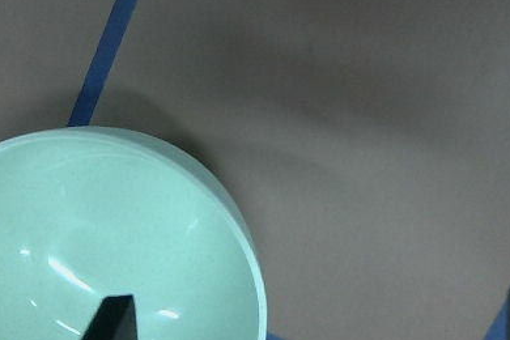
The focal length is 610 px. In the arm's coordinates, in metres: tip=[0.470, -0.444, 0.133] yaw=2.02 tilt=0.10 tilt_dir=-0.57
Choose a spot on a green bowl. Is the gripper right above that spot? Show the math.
Green bowl: at (85, 270)
Going straight down, the gripper lands at: (321, 161)
Gap right in the image ≈ -0.117 m
Gap up in the image ≈ -0.051 m
Image right, in the arm's axes = (cos(yaw), sin(yaw)) = (cos(2.02), sin(2.02)) = (-0.434, 0.901)
Image up, in the arm's axes = (-sin(yaw), cos(yaw)) = (-0.901, -0.434)
Move = gap right * image right + gap up * image up = -0.117 * (-0.434, 0.901) + (-0.051) * (-0.901, -0.434) = (0.097, -0.083) m
Target = tip + move = (0.470, -0.444) + (0.097, -0.083) = (0.567, -0.527) m
Length of the move = sqrt(0.097^2 + (-0.083)^2) = 0.128 m
Lined up (within 0.02 m)? 0.128 >= 0.02, so no
